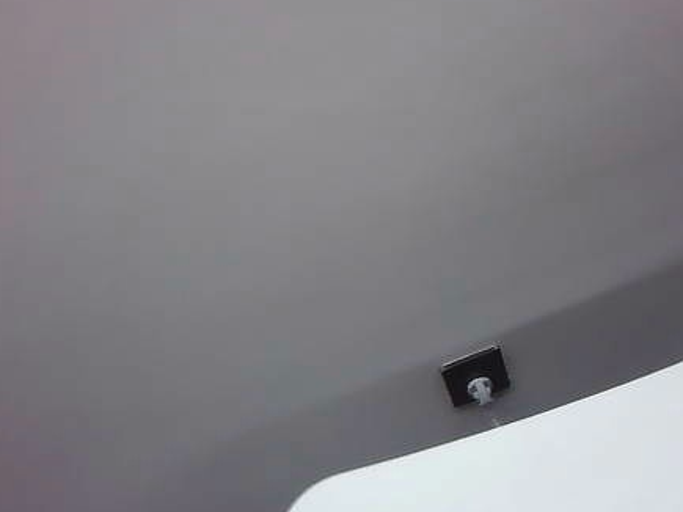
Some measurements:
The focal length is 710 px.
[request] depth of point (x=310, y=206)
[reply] The camera is 786 millimetres from point (x=310, y=206).
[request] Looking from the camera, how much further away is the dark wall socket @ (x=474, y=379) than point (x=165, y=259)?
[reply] by 170 millimetres
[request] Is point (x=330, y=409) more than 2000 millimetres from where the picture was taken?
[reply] no
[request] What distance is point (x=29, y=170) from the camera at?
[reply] About 719 millimetres.
